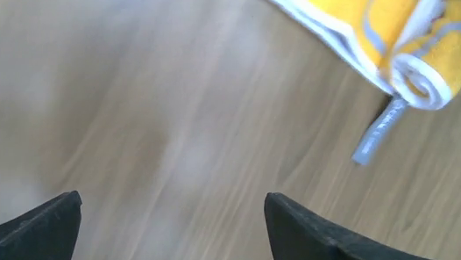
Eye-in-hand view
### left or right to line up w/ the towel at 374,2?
right

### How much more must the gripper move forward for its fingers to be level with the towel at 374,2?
14.8 cm

